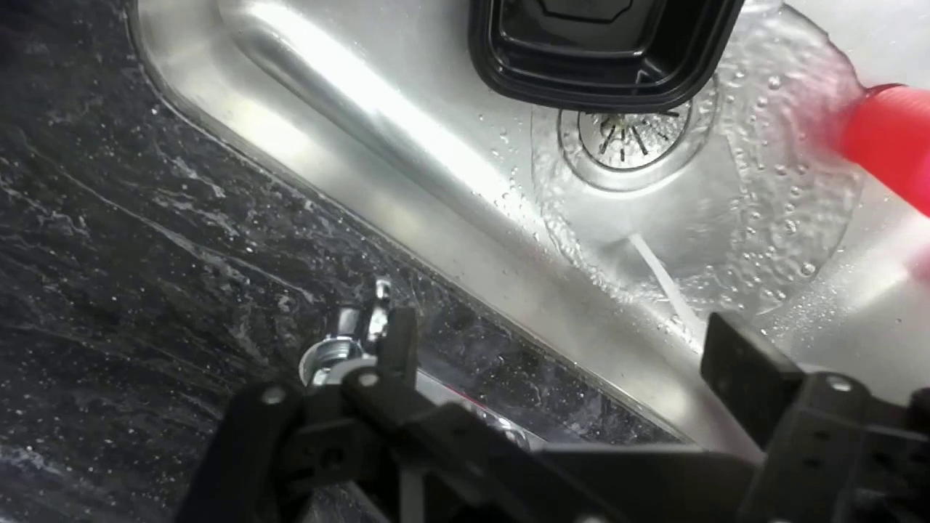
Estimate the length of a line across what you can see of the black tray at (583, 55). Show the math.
True span ≈ 14.4 cm
Edge pixels: (471, 56), (719, 56)
Span in the image = 719 − 471 = 248 px
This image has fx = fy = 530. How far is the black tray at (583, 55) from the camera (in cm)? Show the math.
Distance = focal length × true span ÷ span in the image = 530 × 14.4 ÷ 248 = 30.8 cm
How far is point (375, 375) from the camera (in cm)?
11.6
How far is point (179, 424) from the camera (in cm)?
26.0
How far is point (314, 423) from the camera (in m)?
0.11
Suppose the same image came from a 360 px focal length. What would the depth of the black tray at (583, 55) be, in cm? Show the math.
Distance = focal length × true span ÷ span in the image = 360 × 14.4 ÷ 248 = 20.9 cm
